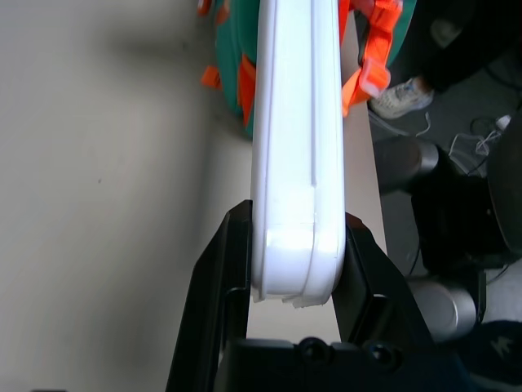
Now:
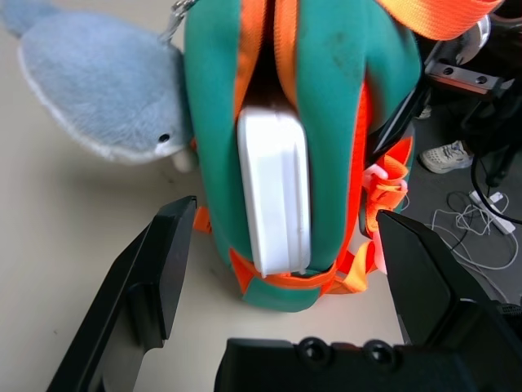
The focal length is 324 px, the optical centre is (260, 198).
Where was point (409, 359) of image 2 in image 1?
on the gripper
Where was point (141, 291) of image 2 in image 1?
on the gripper
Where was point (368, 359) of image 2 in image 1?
on the gripper
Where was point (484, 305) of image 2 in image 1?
on the gripper
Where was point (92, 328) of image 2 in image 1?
on the gripper
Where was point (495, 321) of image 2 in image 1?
on the gripper
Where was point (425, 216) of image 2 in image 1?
[444, 140]
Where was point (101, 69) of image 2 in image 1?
out of view
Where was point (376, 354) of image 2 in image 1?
on the gripper
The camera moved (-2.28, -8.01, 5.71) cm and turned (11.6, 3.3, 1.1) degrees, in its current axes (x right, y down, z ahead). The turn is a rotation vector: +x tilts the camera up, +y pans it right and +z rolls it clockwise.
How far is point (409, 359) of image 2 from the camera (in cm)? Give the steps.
Same point in image 1: it moves with the camera, so can't triangulate
Depth ≈ 6.0 cm
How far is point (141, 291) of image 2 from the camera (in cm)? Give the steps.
Same point in image 1: it moves with the camera, so can't triangulate
Depth ≈ 7.9 cm
